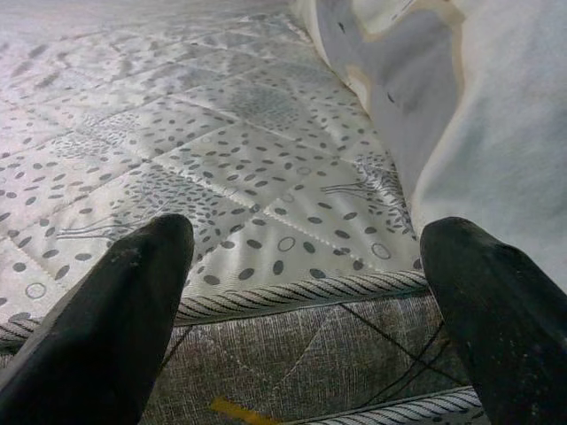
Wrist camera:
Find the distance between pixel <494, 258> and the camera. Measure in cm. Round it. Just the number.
7
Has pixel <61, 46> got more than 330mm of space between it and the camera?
Yes
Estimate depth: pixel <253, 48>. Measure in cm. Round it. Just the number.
53
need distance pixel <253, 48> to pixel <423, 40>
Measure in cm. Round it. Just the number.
36
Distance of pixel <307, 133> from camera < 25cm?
No
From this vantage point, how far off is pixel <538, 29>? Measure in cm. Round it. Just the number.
16
